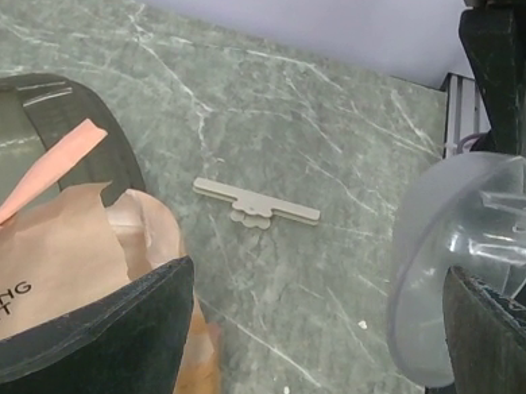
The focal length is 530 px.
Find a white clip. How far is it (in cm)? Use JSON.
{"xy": [254, 209], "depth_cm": 59.7}
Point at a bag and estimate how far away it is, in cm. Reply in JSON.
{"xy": [23, 266], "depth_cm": 25.9}
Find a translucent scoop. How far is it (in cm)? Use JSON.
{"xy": [472, 215], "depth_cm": 19.0}
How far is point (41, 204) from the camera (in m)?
0.258
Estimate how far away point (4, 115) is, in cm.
55.2
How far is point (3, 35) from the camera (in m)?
0.691
